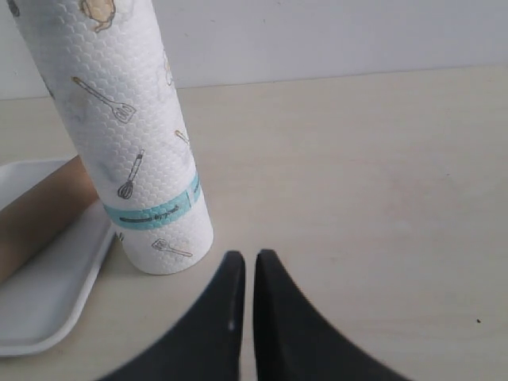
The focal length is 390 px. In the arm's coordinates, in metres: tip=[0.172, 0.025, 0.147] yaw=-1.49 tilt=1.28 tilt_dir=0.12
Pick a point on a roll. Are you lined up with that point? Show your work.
Roll: pixel (127, 131)
Spot straight below the gripper: below the picture
Offset right in the picture ≈ -0.084 m
Offset up in the picture ≈ 0.147 m
Picture right, in the arm's axes = (cos(yaw), sin(yaw)) = (cos(-1.49), sin(-1.49)) = (0.081, -0.997)
Picture up, in the arm's axes = (-sin(yaw), cos(yaw)) = (0.997, 0.081)
Move = offset right × picture right + offset up × picture up = -0.084 × (0.081, -0.997) + 0.147 × (0.997, 0.081) = (0.140, 0.096) m
Goal = tip + move = (0.172, 0.025) + (0.140, 0.096) = (0.312, 0.121) m
Length of the move = √(0.140² + 0.096²) = 0.170 m
Lined up (within 0.02 m)? 0.170 ≥ 0.02, so no
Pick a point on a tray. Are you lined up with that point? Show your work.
Tray: pixel (48, 293)
Spot straight below the gripper: below the picture
Offset right in the picture ≈ -0.194 m
Offset up in the picture ≈ 0.133 m
Picture right, in the arm's axes = (cos(yaw), sin(yaw)) = (cos(-1.49), sin(-1.49)) = (0.081, -0.997)
Picture up, in the arm's axes = (-sin(yaw), cos(yaw)) = (0.997, 0.081)
Move = offset right × picture right + offset up × picture up = -0.194 × (0.081, -0.997) + 0.133 × (0.997, 0.081) = (0.117, 0.204) m
Goal = tip + move = (0.172, 0.025) + (0.117, 0.204) = (0.289, 0.229) m
Length of the move = √(0.117² + 0.204²) = 0.235 m
Lined up (within 0.02 m)? 0.235 ≥ 0.02, so no
